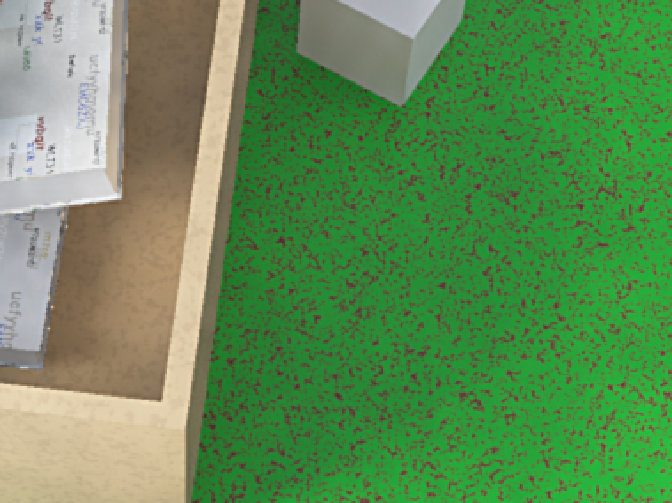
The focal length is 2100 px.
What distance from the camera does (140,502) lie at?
841mm

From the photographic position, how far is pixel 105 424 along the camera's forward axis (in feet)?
2.539

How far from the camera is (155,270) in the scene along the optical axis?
932 millimetres

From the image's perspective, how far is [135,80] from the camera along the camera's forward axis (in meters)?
0.978

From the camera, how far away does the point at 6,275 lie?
0.904 meters

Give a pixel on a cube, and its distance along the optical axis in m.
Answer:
(383,0), 0.942 m

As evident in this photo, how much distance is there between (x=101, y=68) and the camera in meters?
0.879

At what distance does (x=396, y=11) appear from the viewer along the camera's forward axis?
36.99 inches

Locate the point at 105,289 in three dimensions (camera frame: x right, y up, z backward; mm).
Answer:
(-102, -17, -926)

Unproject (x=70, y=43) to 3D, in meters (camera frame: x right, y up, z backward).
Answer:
(-0.113, 0.088, -0.889)

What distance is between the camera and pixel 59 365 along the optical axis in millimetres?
908
